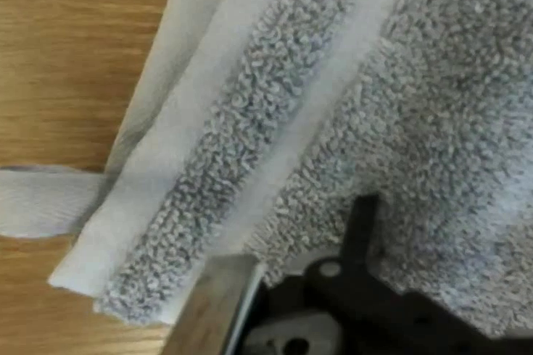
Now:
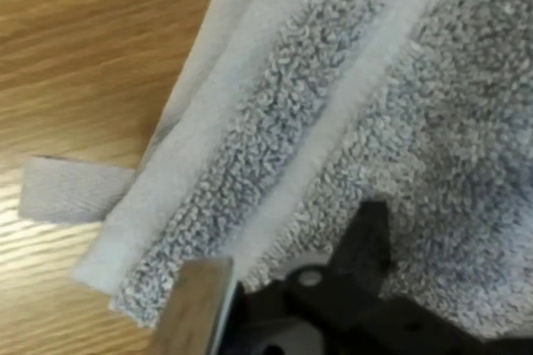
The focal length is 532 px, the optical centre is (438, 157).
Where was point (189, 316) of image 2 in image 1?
on the gripper
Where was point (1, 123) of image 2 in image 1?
out of view
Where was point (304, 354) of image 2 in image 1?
on the gripper
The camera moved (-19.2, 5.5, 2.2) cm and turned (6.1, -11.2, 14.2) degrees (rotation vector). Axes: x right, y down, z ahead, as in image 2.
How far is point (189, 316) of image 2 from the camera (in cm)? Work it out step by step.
Match in image 1: it moves with the camera, so can't triangulate
Depth ≈ 9.7 cm
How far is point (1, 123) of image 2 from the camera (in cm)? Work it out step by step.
Match in image 1: out of view, so can't triangulate
Depth ≈ 17.3 cm
